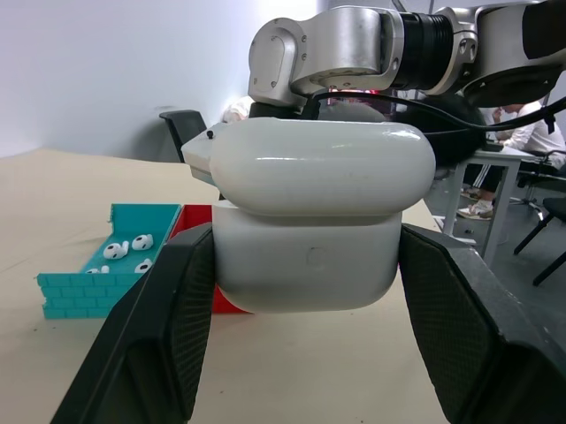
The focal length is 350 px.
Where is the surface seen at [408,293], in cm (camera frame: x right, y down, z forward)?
(3.4, 2.2, 9.2)

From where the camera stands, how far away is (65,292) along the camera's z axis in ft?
0.782

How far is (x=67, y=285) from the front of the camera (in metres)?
0.237

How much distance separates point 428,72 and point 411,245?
22.1 cm

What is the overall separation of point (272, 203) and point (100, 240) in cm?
35.9

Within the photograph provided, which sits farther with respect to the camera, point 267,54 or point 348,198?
point 267,54

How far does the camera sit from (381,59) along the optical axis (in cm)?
25.0

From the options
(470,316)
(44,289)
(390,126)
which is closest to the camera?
(470,316)

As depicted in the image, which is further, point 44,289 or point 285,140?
point 44,289

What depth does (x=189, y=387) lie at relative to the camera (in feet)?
0.228

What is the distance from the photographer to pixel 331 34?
24.0 centimetres

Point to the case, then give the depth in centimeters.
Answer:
[309, 222], 8.5 centimeters

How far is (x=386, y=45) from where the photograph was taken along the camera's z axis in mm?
248

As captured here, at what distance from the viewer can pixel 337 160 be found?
7.8 cm

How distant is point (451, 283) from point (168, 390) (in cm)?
5.8

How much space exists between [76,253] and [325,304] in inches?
13.27

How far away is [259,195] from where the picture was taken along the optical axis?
0.256ft

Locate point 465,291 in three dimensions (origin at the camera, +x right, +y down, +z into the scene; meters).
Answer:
(0.034, 0.015, 0.064)
